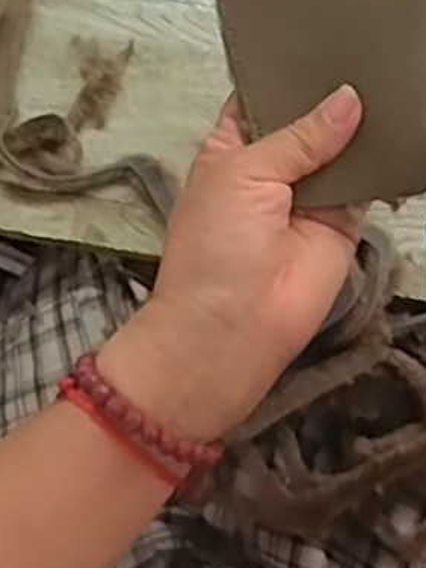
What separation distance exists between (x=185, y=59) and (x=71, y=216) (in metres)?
0.109

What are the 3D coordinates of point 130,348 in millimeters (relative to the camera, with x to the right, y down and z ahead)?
(-30, 23, 329)

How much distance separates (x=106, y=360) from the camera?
1.089ft

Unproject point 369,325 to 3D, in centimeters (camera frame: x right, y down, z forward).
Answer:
(7.6, 2.0, 42.5)

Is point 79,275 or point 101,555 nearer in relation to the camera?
point 101,555

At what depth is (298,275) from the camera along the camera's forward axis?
1.101ft

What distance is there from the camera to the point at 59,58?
493 mm

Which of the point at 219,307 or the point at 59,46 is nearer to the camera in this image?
the point at 219,307

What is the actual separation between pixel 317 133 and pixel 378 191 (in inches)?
1.40

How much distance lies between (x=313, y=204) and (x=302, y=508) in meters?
0.158

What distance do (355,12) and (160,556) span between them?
29.7cm

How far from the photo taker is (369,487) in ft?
1.389

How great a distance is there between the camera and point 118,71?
482 mm

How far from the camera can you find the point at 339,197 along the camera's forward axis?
1.148 feet

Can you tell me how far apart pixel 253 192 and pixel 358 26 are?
3.06 inches

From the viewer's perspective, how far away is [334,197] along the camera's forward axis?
35.0 cm

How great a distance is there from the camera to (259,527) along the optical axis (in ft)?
1.475

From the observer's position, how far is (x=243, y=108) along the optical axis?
356 mm

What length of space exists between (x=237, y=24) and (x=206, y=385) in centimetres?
14.3

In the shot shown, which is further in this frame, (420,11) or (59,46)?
(59,46)

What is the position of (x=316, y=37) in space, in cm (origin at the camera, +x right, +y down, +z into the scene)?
(4.1, -9.7, 33.6)
